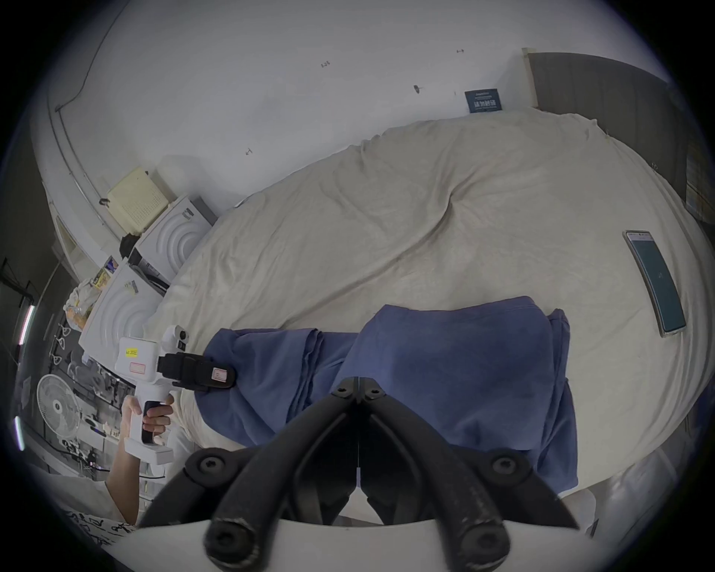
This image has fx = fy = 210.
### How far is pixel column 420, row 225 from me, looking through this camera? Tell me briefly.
Around 11.3 inches.

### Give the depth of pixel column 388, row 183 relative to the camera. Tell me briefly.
Roughly 16.8 inches from the viewpoint.

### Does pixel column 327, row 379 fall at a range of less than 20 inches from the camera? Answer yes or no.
Yes

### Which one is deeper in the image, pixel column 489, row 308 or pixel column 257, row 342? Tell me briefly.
Pixel column 257, row 342, I'd say.

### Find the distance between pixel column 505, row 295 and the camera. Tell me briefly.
Somewhere near 7.5 inches.

